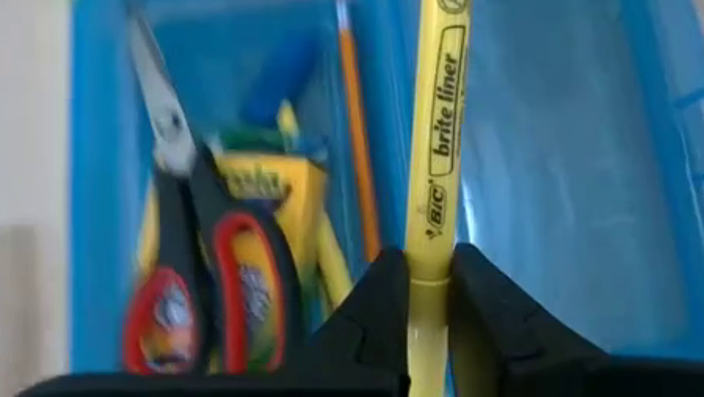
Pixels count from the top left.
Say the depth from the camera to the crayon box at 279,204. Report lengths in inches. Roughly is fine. 8
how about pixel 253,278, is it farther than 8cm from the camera yes
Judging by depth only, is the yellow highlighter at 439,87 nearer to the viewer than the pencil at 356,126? yes
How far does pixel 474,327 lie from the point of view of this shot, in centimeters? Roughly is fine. 7
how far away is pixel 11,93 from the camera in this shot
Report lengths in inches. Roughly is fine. 11
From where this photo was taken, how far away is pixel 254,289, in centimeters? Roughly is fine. 20
